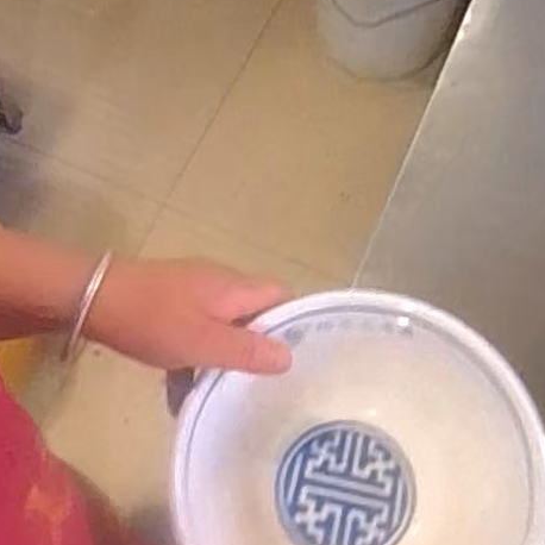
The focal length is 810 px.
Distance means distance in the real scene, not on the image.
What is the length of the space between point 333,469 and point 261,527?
0.060 metres

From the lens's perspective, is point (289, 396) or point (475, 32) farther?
point (475, 32)

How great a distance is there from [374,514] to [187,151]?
1.251 metres

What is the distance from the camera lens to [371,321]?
475mm

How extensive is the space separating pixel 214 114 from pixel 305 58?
0.222 m

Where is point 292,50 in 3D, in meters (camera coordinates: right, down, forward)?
(0.041, -0.464, 1.686)

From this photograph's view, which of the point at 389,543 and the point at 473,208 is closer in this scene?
the point at 389,543

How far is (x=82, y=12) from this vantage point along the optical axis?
5.592 ft

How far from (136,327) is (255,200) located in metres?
1.191

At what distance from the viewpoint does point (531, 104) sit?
616 millimetres

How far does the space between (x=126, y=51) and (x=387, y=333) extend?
4.533 ft

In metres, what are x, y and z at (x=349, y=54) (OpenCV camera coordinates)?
(0.151, -0.430, 1.585)

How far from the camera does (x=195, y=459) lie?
44.2 cm

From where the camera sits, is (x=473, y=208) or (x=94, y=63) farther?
(x=94, y=63)

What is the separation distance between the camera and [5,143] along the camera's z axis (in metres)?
1.559

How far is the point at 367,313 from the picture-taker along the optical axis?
46.9 centimetres

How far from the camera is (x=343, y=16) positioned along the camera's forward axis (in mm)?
1515

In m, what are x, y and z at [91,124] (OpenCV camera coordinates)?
(-0.368, -0.301, 1.640)

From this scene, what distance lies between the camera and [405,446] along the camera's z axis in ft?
1.638

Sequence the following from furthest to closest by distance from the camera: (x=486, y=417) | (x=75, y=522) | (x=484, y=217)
(x=484, y=217), (x=486, y=417), (x=75, y=522)

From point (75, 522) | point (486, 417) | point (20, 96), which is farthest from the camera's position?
point (20, 96)

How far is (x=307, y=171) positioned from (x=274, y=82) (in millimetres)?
232

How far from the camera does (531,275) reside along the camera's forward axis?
583 millimetres
